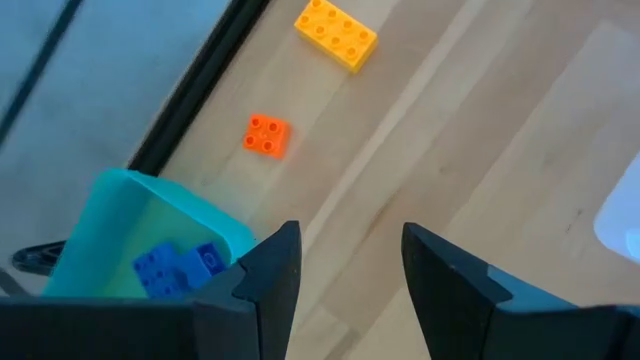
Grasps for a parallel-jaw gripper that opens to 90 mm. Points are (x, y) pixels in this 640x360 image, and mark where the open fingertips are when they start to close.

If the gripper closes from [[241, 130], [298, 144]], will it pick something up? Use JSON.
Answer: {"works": true}

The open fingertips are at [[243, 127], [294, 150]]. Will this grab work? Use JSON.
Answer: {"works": true}

